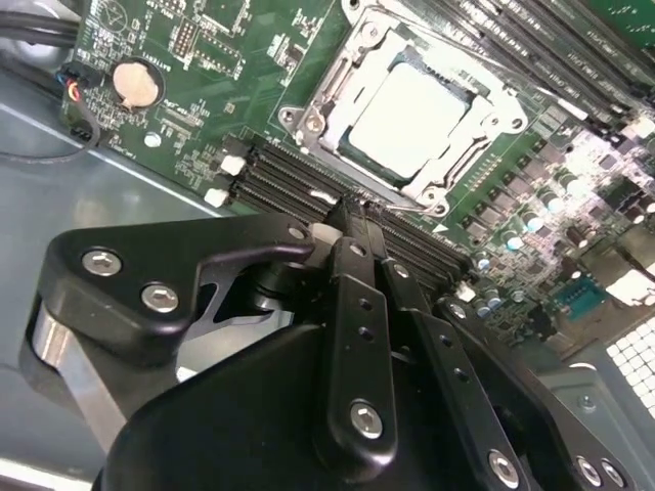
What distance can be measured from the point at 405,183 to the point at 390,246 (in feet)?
0.135

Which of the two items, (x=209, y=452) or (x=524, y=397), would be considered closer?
(x=209, y=452)

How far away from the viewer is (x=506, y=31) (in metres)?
0.169

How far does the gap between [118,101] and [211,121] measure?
4.5 centimetres

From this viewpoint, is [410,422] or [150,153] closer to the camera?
[410,422]

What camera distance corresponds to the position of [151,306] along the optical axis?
0.222 ft

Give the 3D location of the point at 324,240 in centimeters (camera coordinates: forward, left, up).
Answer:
(12.5, 0.0, 0.1)

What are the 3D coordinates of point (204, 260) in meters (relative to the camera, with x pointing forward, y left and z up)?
(0.084, 0.025, -0.003)

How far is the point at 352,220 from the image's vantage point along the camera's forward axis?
0.466ft

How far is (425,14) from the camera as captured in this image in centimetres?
16.6

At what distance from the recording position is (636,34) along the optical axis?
164mm

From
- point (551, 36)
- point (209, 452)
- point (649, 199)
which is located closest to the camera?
point (209, 452)

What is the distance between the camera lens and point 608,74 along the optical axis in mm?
176

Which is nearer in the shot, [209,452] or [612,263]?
[209,452]

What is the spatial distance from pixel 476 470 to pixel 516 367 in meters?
0.048

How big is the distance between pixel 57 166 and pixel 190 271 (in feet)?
0.472

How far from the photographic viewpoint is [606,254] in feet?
0.727

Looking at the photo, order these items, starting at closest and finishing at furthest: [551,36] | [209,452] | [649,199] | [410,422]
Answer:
[209,452]
[410,422]
[551,36]
[649,199]

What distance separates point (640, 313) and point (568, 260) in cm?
4.4

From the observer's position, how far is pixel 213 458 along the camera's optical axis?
54 millimetres

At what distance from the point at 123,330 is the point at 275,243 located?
0.146 feet

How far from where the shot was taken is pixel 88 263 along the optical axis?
6.9cm

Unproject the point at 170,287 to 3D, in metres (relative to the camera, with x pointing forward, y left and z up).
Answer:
(0.073, 0.028, -0.008)
